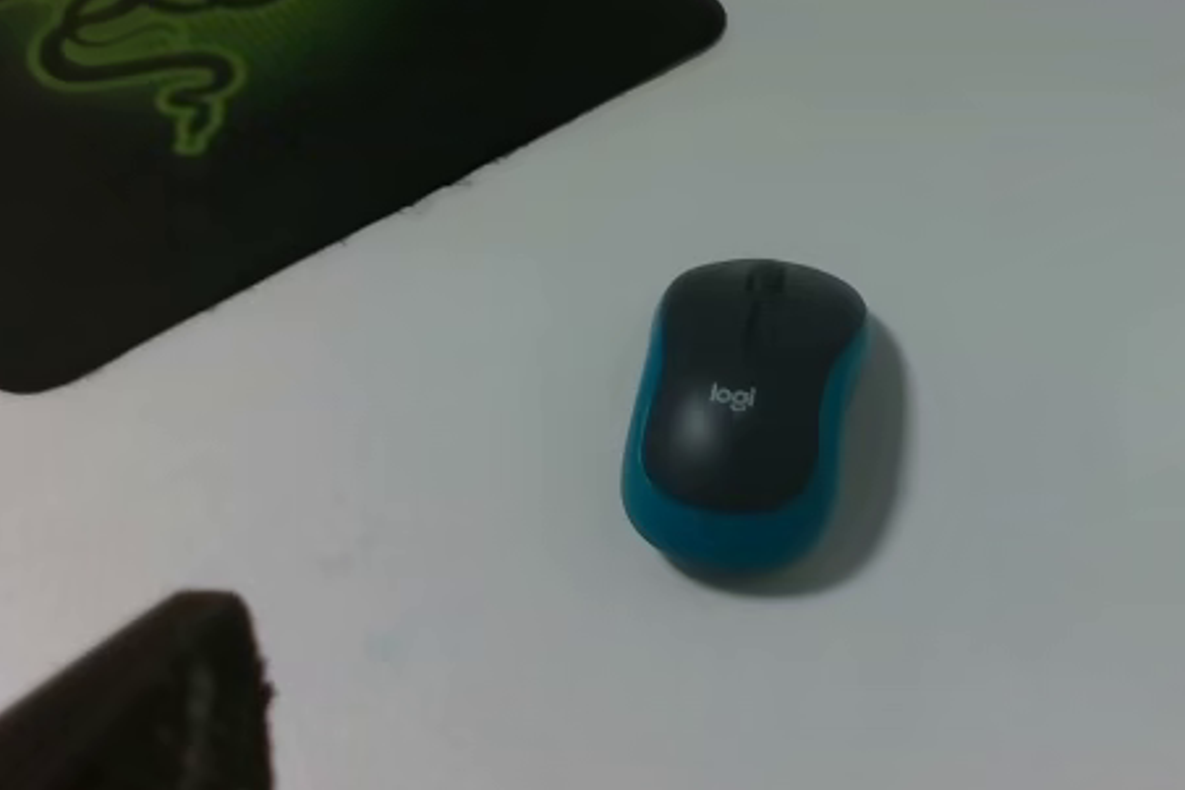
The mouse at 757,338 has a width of two inches.
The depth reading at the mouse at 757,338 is sixteen inches.
